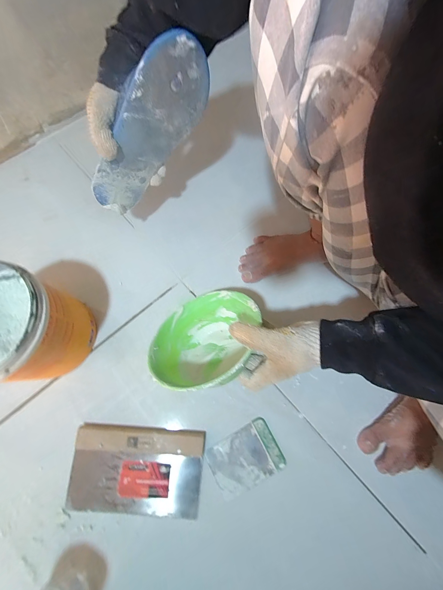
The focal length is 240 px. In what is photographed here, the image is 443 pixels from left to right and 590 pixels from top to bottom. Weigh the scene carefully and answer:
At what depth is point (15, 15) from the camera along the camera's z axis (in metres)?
0.401

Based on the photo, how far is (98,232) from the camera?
1.623 ft

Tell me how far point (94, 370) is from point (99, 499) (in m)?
0.187

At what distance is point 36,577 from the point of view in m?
0.329

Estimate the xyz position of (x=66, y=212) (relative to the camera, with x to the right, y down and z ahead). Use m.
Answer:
(-0.329, -0.175, 0.507)

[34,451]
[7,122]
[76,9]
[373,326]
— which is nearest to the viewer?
[373,326]

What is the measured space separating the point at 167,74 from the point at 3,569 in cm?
69.6

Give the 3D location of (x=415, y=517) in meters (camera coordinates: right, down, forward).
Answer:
(0.327, 0.374, 0.403)

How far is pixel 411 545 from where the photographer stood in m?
0.391

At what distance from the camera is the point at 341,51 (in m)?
0.147

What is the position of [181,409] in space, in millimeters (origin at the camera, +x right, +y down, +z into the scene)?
(-68, 194, 406)

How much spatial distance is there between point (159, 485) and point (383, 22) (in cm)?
53.8

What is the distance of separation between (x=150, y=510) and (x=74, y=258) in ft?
1.480

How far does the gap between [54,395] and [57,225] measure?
12.99 inches

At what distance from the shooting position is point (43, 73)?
48.3 centimetres

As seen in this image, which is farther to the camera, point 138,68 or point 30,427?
point 30,427

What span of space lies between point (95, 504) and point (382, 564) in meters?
0.440

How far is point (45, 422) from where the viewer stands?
38.3 cm

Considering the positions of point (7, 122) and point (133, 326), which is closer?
point (133, 326)

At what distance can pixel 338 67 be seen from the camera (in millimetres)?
152

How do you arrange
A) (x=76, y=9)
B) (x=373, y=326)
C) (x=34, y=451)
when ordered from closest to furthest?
(x=373, y=326), (x=34, y=451), (x=76, y=9)

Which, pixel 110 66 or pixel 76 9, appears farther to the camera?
pixel 76 9

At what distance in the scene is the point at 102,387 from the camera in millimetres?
399
